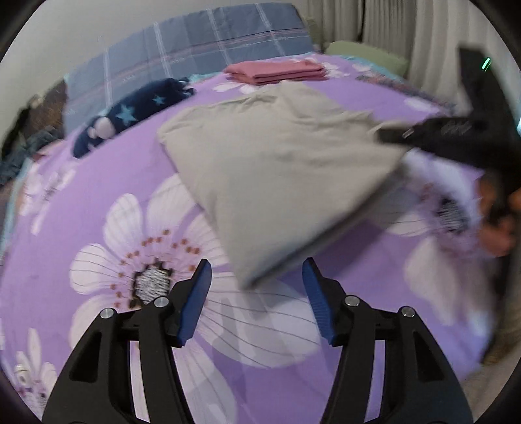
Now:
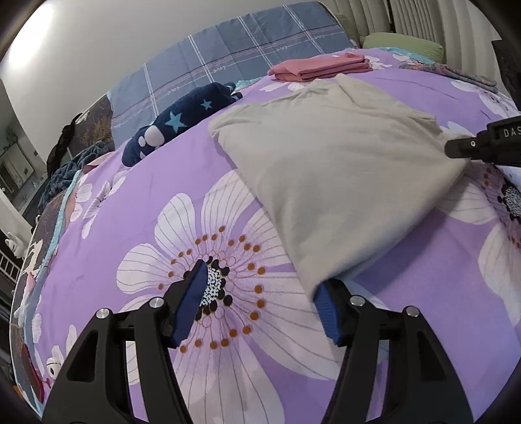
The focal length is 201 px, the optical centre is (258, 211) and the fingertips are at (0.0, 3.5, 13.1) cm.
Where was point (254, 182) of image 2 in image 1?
[193, 186]
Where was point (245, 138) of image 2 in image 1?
[189, 143]
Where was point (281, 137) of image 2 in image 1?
[223, 145]
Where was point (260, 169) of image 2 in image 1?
[199, 173]
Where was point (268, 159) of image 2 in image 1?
[209, 164]
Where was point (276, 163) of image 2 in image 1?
[216, 168]
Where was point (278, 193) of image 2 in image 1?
[215, 197]
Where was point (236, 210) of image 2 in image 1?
[179, 214]
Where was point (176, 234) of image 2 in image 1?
[124, 235]
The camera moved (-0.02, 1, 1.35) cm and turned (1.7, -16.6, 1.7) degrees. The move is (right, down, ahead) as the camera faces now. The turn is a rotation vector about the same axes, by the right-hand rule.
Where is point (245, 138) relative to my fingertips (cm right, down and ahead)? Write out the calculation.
In image 1: (189, 143)
Lens distortion: too large to triangulate
Depth ≈ 20.7 cm
Right of the camera ≈ -1.4 cm
Down from the camera ≈ -7.9 cm
Offset = (right, down, depth) − fingertips = (-1.4, -7.9, 20.7) − (0.0, 3.5, 13.1) = (-1.4, -11.4, 7.6) cm
Would the fingertips close on that exact spot? no
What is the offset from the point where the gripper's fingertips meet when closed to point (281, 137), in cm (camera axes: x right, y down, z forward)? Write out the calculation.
In image 1: (223, 145)
Lens distortion: small
Without the rotation = (223, 145) rotated by (-1.7, 16.6, -1.7) degrees = (280, 152)
Parallax in y = 152 − 137 = 15 px
Pixels from centre = 152 − 211 = -59 px
Depth = (focal length × move down − pixels from centre × move ahead) ÷ parallax = (201 × 1 − (-59) × 1.35) ÷ 15 = (201 − (-79.65)) ÷ 15 = 280.65 ÷ 15 = 18.7 cm
Right of the camera ≈ 2.2 cm
Down from the camera ≈ -7.3 cm
Offset = (right, down, depth) − fingertips = (2.2, -7.3, 18.7) − (0.0, 3.5, 13.1) = (2.2, -10.8, 5.6) cm
Would the fingertips close on that exact spot? no
